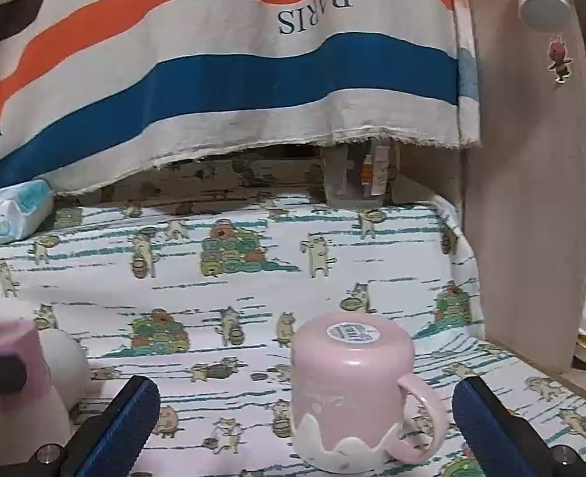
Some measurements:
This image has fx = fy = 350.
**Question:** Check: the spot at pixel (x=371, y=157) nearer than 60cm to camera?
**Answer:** Yes.

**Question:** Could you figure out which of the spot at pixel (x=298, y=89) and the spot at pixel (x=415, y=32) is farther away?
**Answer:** That's the spot at pixel (x=298, y=89).

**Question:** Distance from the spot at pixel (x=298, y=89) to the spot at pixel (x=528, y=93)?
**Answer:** They're about 26.7cm apart.

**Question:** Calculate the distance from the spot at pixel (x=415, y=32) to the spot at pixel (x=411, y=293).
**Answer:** Roughly 32.3cm in a straight line.

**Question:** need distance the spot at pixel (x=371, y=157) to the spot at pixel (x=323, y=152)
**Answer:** The distance is about 6.1cm.

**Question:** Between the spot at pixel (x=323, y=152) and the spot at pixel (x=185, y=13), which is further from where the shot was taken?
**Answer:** The spot at pixel (x=323, y=152) is farther.

